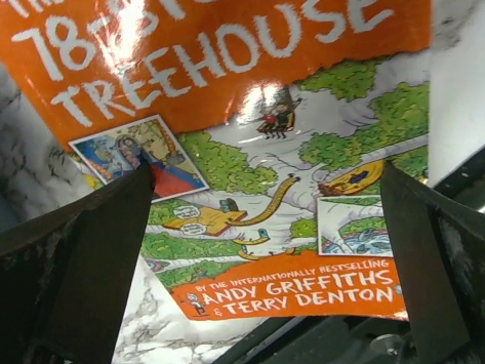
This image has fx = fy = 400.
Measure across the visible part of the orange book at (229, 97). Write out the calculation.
Actual span ≈ 13.3 cm
Opposite edges: (28, 97), (428, 97)
Span in the image = 428 - 28 = 400 px
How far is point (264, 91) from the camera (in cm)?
12.9
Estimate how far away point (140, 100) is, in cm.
13.2
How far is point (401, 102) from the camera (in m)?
0.133
